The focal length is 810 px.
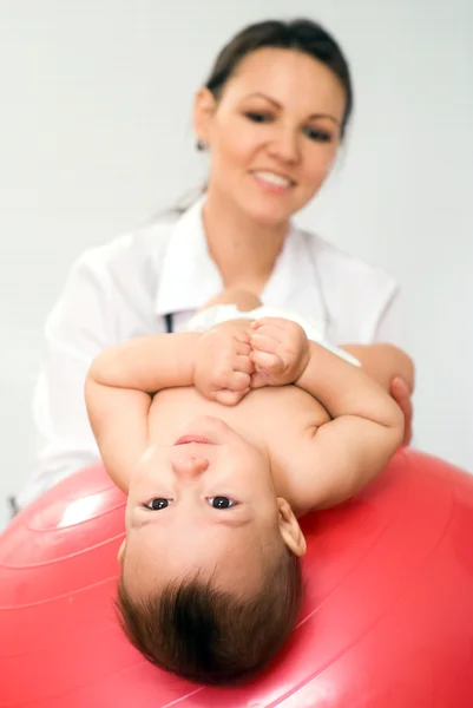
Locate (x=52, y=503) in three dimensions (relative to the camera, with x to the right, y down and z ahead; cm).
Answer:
(-21, 17, 94)

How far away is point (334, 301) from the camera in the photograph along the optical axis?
1492mm

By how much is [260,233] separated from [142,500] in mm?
802

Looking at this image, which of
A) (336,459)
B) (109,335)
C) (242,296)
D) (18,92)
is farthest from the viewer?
(18,92)

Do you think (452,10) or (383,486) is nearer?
(383,486)

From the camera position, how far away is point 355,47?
2.18 meters

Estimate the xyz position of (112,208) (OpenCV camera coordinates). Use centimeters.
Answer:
(-32, -37, 209)

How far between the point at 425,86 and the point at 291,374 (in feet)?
5.01

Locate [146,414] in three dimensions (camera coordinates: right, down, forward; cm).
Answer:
(-10, 7, 92)

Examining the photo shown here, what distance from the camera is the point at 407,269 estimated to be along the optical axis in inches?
85.4

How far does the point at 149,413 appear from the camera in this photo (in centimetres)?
92

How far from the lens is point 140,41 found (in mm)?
2055

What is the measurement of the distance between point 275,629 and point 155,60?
1705mm

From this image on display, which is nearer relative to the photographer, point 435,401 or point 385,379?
point 385,379

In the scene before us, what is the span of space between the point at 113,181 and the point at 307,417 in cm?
136

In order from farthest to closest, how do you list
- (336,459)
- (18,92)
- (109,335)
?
(18,92), (109,335), (336,459)

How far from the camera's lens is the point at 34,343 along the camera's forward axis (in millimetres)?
2047

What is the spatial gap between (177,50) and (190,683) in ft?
5.74

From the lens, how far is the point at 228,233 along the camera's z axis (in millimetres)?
1464

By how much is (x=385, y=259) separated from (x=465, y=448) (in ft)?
1.81

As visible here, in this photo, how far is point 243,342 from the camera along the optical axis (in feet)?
2.92

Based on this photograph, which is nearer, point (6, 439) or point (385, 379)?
point (385, 379)

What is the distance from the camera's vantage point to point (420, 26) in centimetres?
214
